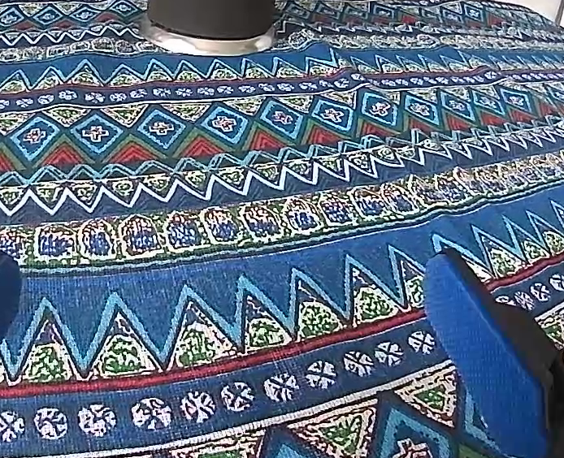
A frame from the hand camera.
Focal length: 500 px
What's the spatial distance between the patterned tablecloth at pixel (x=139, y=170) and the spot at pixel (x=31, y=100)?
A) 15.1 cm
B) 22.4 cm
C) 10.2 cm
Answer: C) 10.2 cm
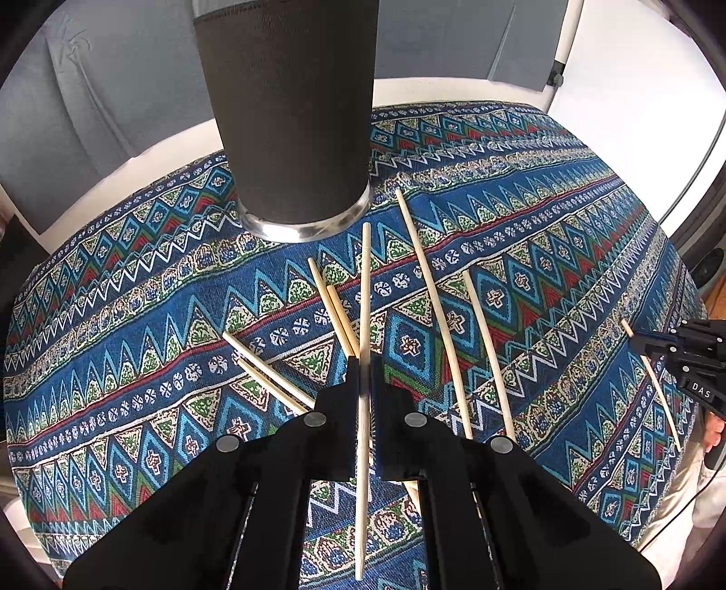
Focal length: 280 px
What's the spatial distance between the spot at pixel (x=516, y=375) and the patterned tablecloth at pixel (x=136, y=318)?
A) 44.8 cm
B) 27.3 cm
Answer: B) 27.3 cm
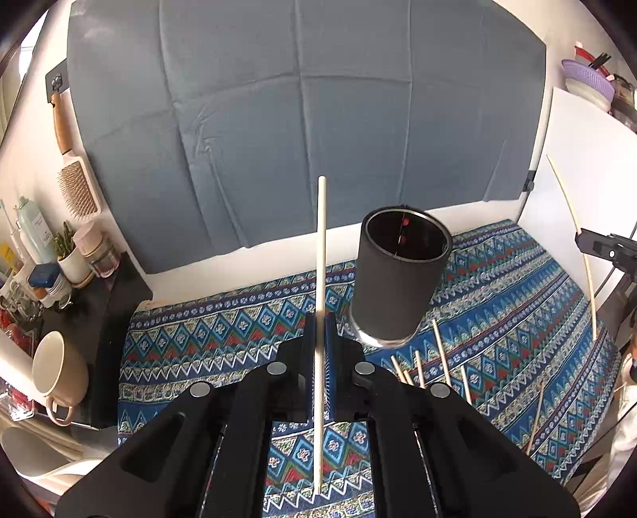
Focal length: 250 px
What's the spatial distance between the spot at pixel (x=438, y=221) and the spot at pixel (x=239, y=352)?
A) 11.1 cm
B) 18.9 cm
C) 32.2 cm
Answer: C) 32.2 cm
